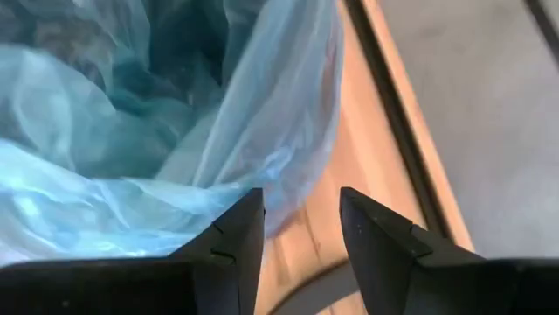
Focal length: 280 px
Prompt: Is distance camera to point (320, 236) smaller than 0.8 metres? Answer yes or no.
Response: yes

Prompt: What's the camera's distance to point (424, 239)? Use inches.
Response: roughly 2.7 inches

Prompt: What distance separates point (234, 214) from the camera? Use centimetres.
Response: roughly 8.1 centimetres

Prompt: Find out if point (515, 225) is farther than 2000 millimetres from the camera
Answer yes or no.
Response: no

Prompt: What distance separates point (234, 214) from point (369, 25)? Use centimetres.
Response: roughly 41.1 centimetres

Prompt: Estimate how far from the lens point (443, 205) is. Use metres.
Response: roughly 0.352 metres

